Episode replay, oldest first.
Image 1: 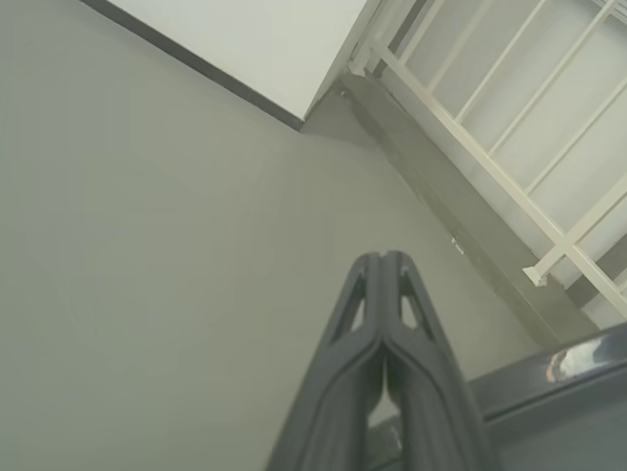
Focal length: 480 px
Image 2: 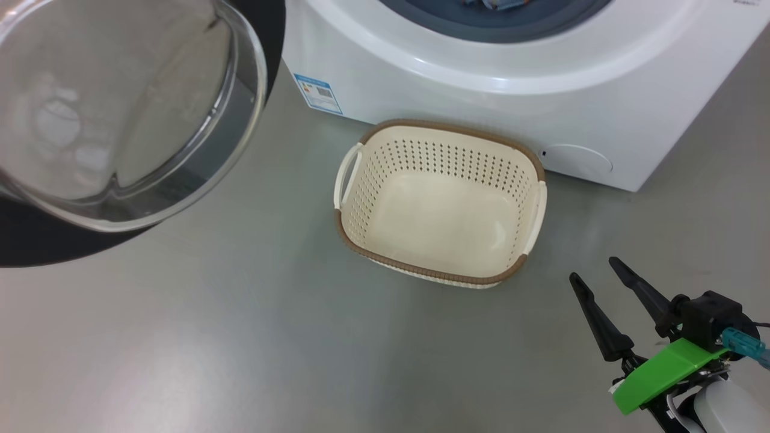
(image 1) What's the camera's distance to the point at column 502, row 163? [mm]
approximately 1047 millimeters
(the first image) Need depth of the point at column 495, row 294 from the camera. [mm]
approximately 1033 millimeters
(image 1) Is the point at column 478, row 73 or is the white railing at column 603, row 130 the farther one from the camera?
the point at column 478, row 73
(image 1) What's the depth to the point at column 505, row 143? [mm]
approximately 1032 millimeters
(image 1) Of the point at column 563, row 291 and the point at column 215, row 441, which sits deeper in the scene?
the point at column 563, row 291
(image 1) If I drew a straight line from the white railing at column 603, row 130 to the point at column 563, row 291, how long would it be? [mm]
approximately 353 millimeters
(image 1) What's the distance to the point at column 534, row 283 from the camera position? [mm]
approximately 985 millimeters
